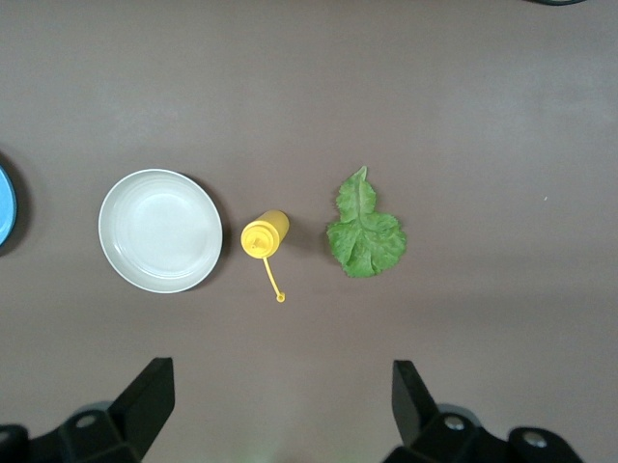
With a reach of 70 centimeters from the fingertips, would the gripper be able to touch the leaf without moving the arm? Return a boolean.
True
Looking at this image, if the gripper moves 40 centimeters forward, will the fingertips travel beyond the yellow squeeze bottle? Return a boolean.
True
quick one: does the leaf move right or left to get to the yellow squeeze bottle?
left
